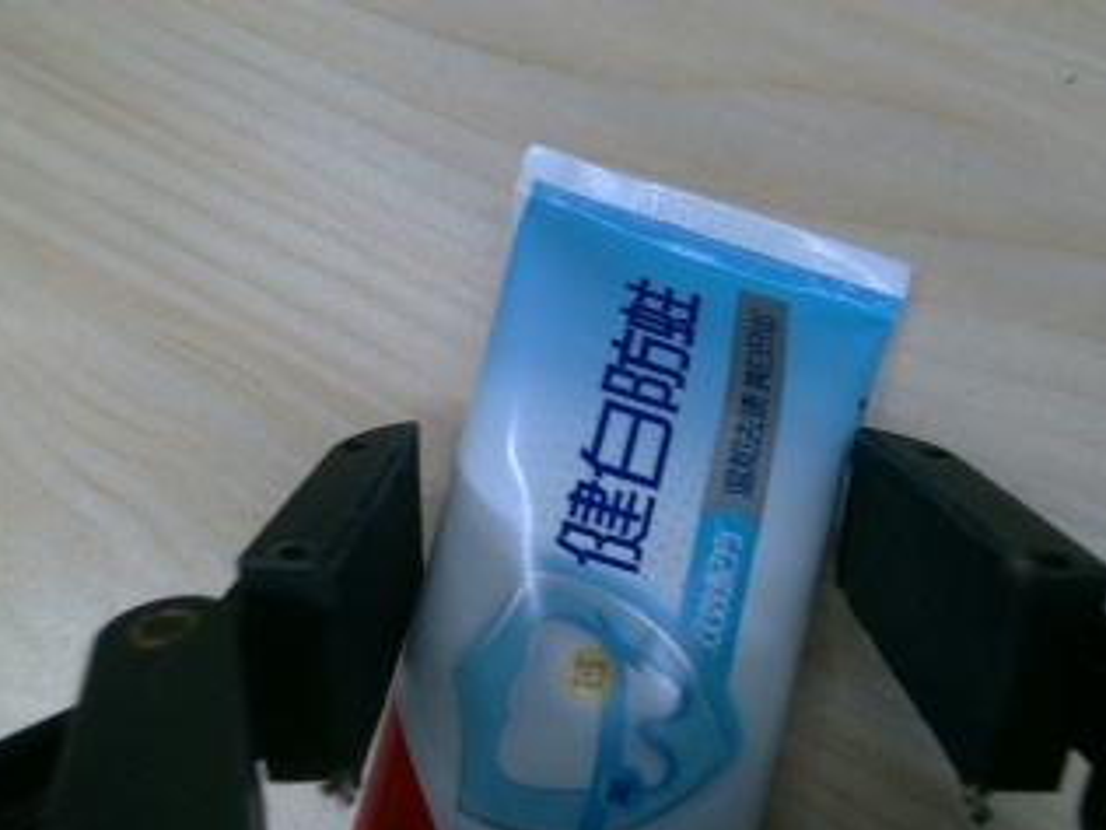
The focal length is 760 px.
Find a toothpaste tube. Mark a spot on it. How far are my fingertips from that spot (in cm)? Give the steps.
Where the fingertips would meet: pixel (619, 464), depth ≈ 11.2 cm
Toothpaste tube: pixel (691, 334), depth ≈ 10.1 cm
Ahead = object depth − fingertip depth = 10.1 − 11.2 = -1.1 cm
Right of the fingertips ≈ 0.9 cm
Down from the fingertips ≈ -1.8 cm
Distance = √(ahead² + right² + down²) = √((-1.1)² + 0.9² + (-1.8)²) = 2.3 cm
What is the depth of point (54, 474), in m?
0.118
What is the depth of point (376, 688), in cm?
7.6
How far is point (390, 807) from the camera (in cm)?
8.1
